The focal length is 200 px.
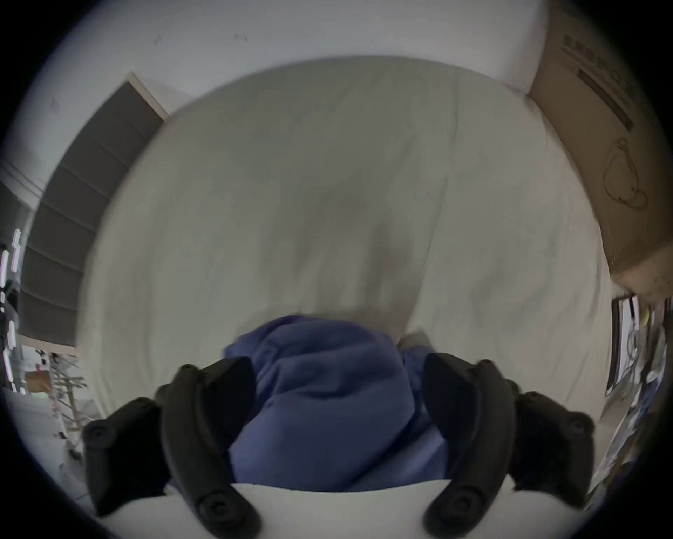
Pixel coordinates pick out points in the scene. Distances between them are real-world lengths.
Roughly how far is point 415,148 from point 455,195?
7.3 cm

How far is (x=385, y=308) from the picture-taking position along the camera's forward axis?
0.15m

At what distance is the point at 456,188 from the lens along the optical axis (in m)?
0.17

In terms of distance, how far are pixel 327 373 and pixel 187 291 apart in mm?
171

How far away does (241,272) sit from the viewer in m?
0.17

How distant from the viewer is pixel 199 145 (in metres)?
0.26

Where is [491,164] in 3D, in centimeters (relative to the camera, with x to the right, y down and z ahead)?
(18.7, -12.6, 16.9)

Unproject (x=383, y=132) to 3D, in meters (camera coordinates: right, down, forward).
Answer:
(0.057, -0.165, 0.199)

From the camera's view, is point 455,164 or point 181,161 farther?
point 181,161

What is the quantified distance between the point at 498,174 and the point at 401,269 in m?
0.18

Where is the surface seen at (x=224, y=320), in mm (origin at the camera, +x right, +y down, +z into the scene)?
(-104, 47, 163)

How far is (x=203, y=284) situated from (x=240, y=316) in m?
0.06

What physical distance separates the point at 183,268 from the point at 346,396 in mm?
220

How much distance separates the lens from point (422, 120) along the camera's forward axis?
7.83 inches

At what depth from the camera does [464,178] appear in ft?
0.55

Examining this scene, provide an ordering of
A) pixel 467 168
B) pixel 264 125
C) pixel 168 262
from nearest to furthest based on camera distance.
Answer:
1. pixel 467 168
2. pixel 168 262
3. pixel 264 125

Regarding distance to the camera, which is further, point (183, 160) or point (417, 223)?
point (183, 160)

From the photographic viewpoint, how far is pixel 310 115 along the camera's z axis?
228mm

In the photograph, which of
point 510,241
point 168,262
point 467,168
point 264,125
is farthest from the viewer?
point 264,125

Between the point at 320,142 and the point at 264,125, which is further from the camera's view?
the point at 264,125

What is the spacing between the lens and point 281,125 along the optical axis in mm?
230

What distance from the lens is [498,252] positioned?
5.68 inches

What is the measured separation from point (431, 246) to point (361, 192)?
81 mm
